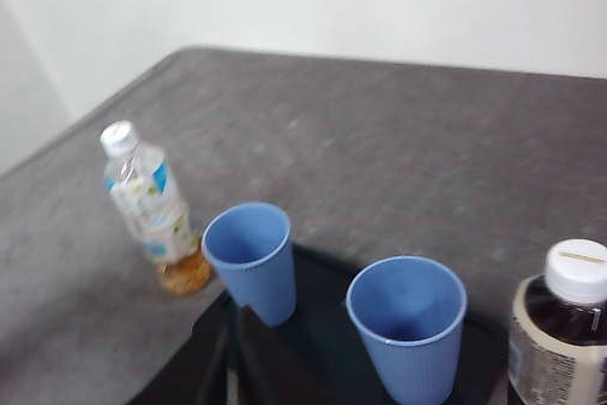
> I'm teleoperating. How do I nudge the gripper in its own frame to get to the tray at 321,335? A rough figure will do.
86mm right / 237mm down / 326mm forward
